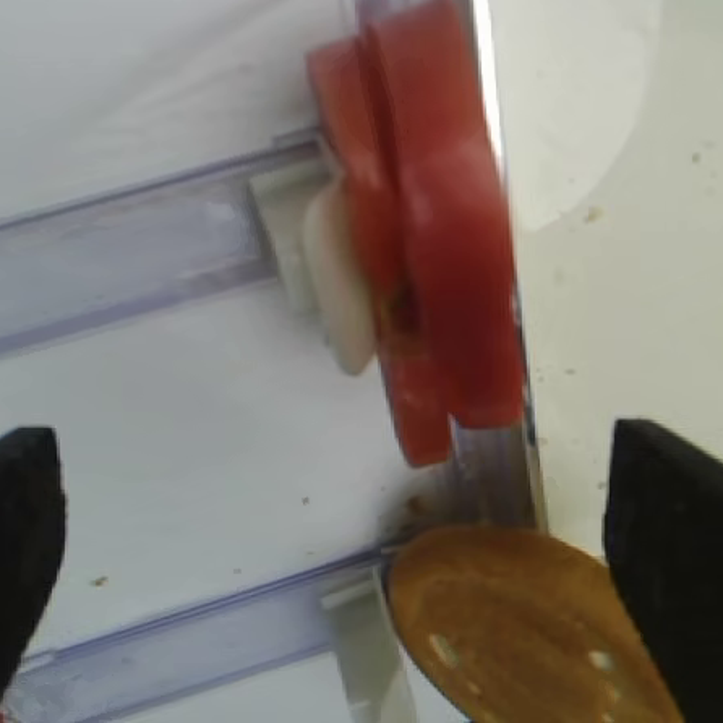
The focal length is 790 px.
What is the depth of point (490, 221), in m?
0.13
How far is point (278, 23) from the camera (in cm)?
18.5
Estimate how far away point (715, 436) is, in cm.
25.9
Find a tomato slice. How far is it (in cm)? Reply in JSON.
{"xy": [456, 237], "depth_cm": 13.1}
